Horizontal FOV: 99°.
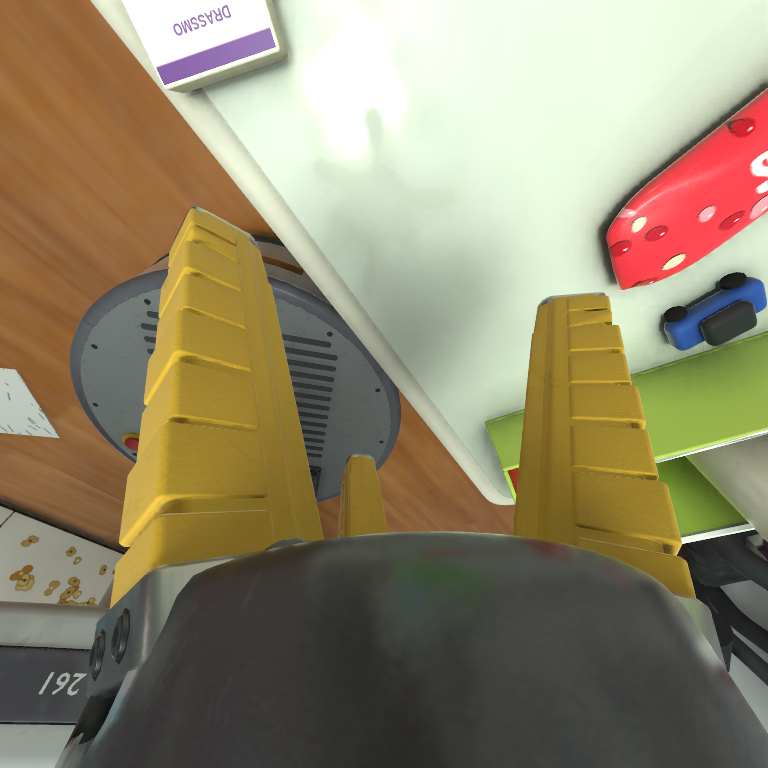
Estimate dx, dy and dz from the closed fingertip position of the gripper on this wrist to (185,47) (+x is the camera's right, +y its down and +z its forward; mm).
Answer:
(-91, -142, 13)

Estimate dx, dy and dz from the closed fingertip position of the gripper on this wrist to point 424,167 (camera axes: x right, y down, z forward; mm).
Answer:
(23, -119, 60)

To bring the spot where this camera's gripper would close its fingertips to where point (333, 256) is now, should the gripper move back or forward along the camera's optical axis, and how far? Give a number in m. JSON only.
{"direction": "forward", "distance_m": 0.090}

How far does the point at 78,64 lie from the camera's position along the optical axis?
483mm

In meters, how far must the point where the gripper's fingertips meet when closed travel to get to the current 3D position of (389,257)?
0.120

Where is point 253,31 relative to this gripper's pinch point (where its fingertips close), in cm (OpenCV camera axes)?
(-5.9, -14.6, 1.0)

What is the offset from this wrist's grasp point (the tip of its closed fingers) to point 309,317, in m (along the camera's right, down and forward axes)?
(-0.109, -0.086, 0.338)

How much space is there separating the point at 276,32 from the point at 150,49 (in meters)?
0.058

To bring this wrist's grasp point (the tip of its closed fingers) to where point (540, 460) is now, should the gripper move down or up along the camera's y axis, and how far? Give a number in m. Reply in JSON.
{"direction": "down", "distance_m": 0.028}

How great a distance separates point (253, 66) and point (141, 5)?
0.045 m

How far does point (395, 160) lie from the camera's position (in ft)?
0.632

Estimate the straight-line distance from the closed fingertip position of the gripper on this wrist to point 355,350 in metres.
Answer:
0.379

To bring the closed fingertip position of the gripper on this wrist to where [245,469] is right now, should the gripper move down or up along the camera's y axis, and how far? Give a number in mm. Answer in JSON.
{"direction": "down", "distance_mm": 24}

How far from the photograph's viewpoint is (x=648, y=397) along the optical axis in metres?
0.272

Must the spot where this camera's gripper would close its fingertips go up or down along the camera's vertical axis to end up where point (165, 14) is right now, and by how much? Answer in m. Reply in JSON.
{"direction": "up", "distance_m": 0.150}

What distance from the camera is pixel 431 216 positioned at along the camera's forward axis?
0.212m

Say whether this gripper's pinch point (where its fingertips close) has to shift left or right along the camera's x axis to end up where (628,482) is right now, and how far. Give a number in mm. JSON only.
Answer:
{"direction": "right", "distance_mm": 44}

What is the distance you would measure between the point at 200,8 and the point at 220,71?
0.065 feet

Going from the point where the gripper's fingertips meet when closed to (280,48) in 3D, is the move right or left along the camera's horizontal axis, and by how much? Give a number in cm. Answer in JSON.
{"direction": "left", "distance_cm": 4.9}

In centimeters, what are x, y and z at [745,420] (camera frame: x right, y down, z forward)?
(25.4, 2.6, 22.9)
